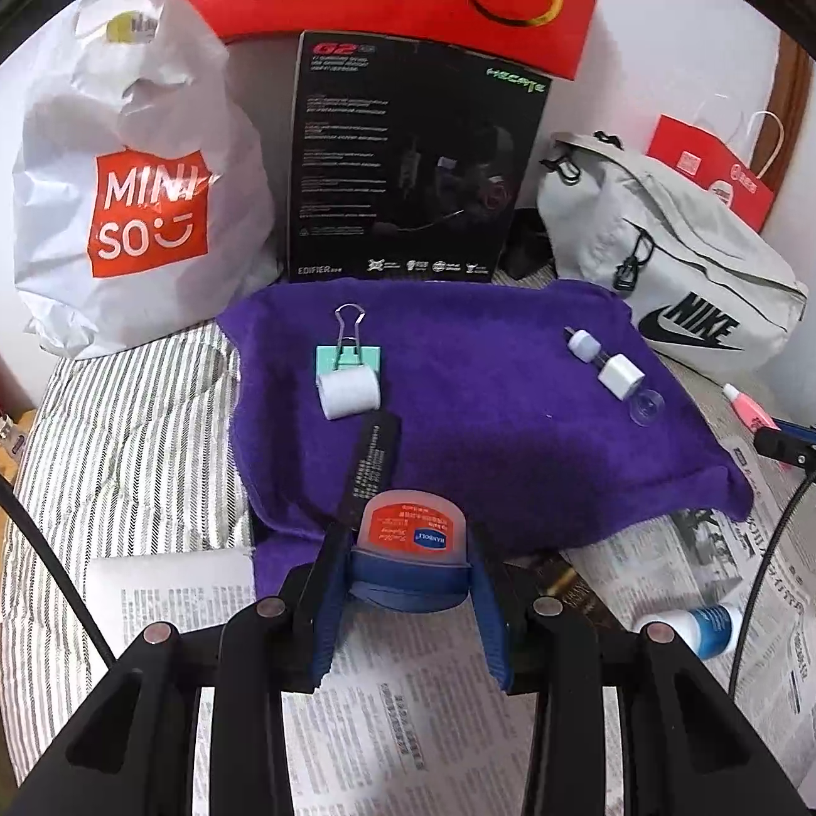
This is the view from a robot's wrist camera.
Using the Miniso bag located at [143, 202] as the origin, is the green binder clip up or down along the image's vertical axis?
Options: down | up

down

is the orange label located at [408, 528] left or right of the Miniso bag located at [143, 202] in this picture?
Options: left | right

right

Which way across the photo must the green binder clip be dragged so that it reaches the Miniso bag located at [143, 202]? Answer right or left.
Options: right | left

left

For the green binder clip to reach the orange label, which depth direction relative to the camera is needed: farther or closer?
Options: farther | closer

closer

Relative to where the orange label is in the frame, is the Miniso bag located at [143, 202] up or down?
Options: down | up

up

